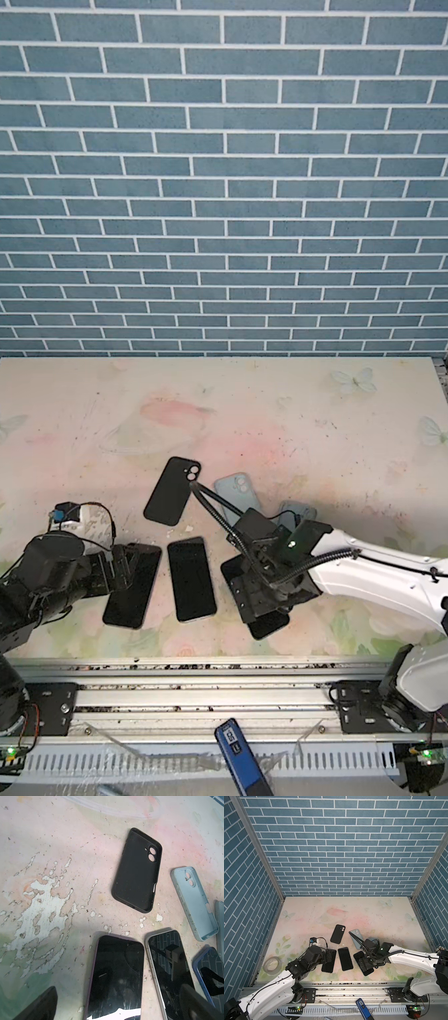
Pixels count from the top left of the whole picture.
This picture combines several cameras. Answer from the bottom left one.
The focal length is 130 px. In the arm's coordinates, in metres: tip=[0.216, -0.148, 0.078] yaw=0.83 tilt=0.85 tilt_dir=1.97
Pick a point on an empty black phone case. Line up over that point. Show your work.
Empty black phone case: at (137, 871)
Where the gripper would land: (93, 979)
Error right in the picture: about 0.072 m
Error up in the picture: about 0.160 m
Picture right, in the arm's axes = (cos(yaw), sin(yaw)) = (cos(0.83), sin(0.83)) = (0.675, 0.738)
Picture up, in the arm's axes = (-sin(yaw), cos(yaw)) = (-0.738, 0.675)
Move = error right * picture right + error up * picture up = 0.072 * (0.675, 0.738) + 0.160 * (-0.738, 0.675) = (-0.069, 0.161) m
Target = tip + move = (0.216, -0.148) + (-0.069, 0.161) = (0.147, 0.013) m
Distance to move = sqrt((-0.069)^2 + 0.161^2) = 0.175 m
Lined up before the move (within 0.02 m)? 0.175 >= 0.02, so no
